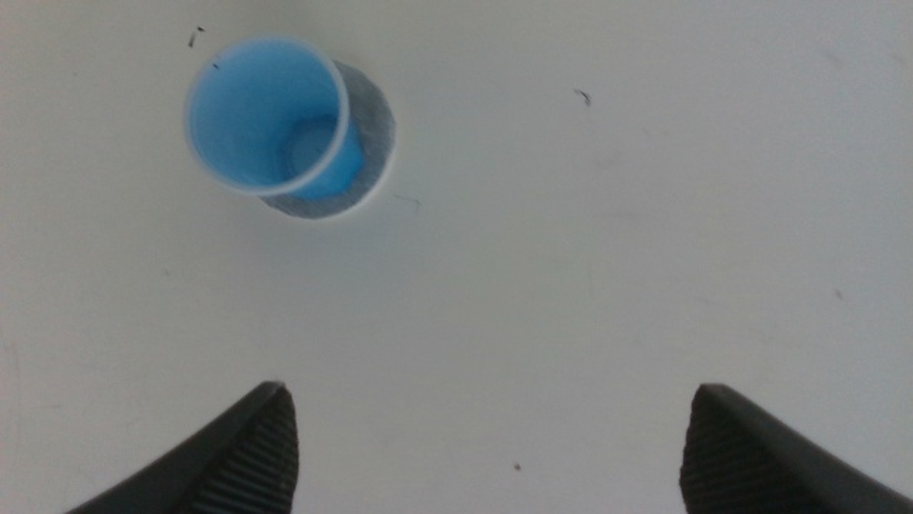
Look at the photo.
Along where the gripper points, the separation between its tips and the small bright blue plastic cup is 24 cm.
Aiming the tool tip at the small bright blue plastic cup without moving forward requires 10 cm left and 2 cm up.
